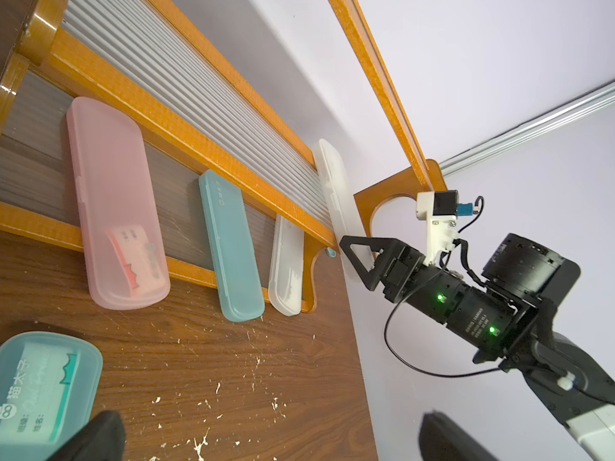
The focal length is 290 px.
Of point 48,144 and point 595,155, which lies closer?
point 48,144

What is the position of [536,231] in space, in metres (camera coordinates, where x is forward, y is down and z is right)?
(0.665, 0.004, 0.482)

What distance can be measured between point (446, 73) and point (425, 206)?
0.333 meters

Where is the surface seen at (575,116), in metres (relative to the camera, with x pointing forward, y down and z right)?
(0.673, -0.218, 0.548)

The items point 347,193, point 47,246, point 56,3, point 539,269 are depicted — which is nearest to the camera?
point 56,3

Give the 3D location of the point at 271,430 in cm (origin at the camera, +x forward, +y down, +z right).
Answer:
(40.5, 27.8, -5.4)

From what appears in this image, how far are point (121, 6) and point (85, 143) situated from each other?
0.418ft

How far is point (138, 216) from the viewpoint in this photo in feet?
0.980

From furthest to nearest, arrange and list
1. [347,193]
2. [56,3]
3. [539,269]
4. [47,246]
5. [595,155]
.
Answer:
[595,155] > [347,193] > [539,269] > [47,246] > [56,3]

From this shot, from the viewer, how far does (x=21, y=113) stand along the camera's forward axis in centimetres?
26.2

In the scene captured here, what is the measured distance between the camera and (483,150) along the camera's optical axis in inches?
29.15

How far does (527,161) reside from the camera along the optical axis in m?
0.712

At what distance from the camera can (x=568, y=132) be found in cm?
68.8

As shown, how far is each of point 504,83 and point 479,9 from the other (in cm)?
17.2

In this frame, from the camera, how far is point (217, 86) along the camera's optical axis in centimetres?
30.7

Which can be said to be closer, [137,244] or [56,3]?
[56,3]

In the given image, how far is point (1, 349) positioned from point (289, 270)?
1.268 feet

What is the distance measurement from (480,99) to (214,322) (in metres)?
0.655

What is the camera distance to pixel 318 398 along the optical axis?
53.5 cm

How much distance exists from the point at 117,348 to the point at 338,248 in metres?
0.300

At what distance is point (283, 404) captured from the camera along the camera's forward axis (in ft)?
1.459

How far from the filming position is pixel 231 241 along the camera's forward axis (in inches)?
16.46

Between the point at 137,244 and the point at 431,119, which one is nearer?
the point at 137,244
